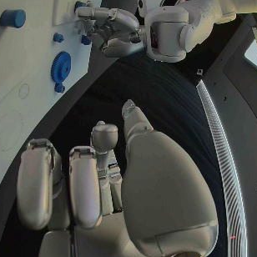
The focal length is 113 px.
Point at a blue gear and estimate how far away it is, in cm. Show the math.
Location: (61, 70)
Endpoints: (61, 52), (61, 83)
Span in pixels = 83 − 52 = 31 px
Physical span ≈ 5.5 cm
Distance from the camera = focal length × physical span ÷ span in pixels = 113 × 5.5 ÷ 31 = 20.0 cm
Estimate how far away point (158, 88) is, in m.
1.301
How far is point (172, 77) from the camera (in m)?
1.819
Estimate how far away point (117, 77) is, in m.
0.997
